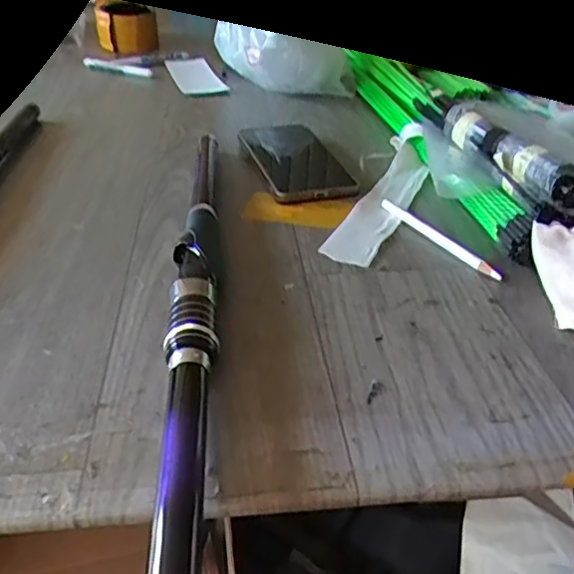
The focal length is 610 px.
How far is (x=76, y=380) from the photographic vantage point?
0.328 m

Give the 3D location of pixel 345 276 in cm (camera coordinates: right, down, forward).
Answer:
(4.0, -0.7, 41.5)

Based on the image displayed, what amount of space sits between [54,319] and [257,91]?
1.703ft

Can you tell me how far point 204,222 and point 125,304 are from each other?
8.7cm

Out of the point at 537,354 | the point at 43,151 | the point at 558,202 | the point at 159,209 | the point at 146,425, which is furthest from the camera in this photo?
the point at 43,151

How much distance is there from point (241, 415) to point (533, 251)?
9.03 inches

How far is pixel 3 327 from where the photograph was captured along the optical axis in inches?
14.48

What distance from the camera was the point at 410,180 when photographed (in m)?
0.539

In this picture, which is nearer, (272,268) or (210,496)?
(210,496)

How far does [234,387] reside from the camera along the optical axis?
1.053 feet

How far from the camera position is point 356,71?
84.0 centimetres

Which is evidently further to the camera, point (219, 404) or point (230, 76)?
point (230, 76)

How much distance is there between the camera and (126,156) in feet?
1.946

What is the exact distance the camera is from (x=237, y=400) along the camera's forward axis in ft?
1.030

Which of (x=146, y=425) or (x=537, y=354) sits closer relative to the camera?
(x=146, y=425)

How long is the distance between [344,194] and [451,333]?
0.194m

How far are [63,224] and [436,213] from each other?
0.309m

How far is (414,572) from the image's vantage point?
0.702 meters

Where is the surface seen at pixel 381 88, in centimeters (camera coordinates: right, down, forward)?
(11.7, -24.6, 74.9)

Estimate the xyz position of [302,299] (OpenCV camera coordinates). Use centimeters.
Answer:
(1.0, 0.8, 39.2)

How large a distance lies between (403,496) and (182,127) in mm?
516

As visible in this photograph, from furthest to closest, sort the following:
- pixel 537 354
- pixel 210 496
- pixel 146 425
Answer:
pixel 537 354 > pixel 146 425 > pixel 210 496

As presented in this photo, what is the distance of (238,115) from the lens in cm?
73.4
